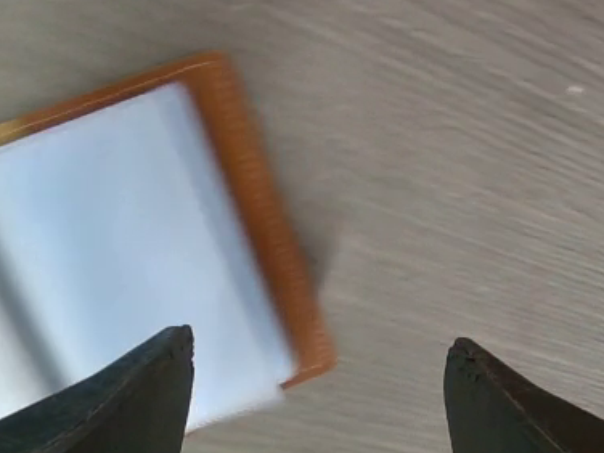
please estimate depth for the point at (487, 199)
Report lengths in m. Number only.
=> 0.207
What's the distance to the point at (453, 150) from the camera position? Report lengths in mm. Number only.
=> 201
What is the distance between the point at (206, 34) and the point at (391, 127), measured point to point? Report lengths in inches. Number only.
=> 2.4
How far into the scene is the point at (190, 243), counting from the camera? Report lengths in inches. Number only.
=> 7.1
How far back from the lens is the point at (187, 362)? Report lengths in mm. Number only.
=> 146
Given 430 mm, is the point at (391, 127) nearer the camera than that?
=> yes
